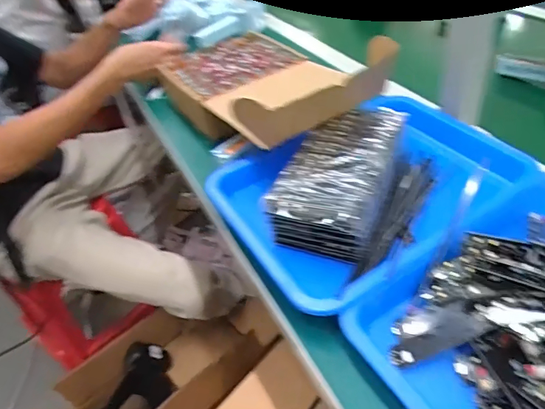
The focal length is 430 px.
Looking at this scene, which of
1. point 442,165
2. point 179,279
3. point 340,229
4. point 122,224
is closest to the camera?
point 340,229

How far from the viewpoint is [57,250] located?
909 millimetres

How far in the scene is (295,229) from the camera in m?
0.450

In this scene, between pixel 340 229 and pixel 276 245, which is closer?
pixel 340 229

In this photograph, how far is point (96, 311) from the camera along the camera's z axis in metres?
1.393

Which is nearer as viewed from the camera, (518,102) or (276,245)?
(276,245)

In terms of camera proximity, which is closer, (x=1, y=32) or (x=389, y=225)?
(x=389, y=225)

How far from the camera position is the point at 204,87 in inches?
27.06

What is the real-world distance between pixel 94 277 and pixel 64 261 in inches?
2.59

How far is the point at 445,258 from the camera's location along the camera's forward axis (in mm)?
418

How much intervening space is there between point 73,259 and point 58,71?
1.400 feet

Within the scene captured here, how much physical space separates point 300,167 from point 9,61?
84.5 cm

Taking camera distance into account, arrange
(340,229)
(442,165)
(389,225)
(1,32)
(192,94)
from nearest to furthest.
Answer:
(340,229) → (389,225) → (442,165) → (192,94) → (1,32)

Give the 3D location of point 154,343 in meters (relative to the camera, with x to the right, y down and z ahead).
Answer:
(-0.286, 0.340, 1.084)

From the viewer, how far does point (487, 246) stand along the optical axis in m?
0.389

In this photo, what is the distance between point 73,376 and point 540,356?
38.70 inches

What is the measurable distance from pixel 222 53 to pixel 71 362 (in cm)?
87.9

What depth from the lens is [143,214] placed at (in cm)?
128.2

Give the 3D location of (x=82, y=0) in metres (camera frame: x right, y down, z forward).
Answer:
(-0.516, -0.559, 1.231)

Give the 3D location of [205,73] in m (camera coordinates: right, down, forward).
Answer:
(-0.106, -0.209, 0.704)

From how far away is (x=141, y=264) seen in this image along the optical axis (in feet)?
2.958

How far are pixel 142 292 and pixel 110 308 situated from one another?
0.563 meters

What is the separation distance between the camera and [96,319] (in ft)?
4.568
